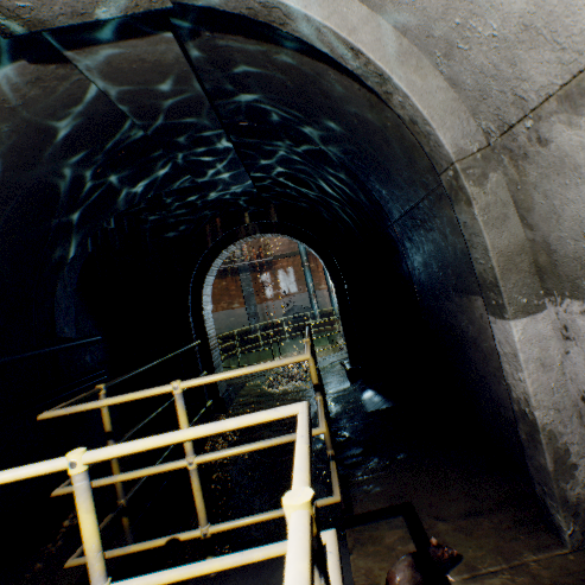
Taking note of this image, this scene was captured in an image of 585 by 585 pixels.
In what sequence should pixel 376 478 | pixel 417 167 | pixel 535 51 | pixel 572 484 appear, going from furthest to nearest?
pixel 376 478, pixel 417 167, pixel 572 484, pixel 535 51

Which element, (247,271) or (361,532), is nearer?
(361,532)

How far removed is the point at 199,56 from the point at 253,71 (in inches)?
18.4

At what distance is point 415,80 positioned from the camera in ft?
6.65

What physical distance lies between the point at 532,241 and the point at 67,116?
4051 millimetres

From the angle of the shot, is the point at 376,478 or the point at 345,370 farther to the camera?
the point at 345,370

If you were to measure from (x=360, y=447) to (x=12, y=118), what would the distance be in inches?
170

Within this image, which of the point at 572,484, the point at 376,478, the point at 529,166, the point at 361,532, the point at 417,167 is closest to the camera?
the point at 529,166

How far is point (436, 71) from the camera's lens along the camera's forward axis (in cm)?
202

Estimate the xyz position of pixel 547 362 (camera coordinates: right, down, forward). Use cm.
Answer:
(141, 38, 202)

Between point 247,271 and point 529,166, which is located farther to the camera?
point 247,271

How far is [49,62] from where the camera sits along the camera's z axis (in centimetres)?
300

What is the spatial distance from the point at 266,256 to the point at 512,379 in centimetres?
2233

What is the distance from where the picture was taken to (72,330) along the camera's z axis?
211 inches

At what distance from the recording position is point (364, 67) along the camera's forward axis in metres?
2.15

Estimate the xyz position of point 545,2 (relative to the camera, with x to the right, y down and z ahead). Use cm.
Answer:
(93, -107, 126)

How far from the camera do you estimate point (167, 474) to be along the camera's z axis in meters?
4.47

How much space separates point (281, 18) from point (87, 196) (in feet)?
12.0

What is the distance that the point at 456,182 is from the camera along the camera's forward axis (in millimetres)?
2106

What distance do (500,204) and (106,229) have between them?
22.1ft

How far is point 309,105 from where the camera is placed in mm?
3604

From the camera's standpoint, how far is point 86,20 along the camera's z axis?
2385mm

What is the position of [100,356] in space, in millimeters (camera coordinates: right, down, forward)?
(-3184, 1039, 6720)
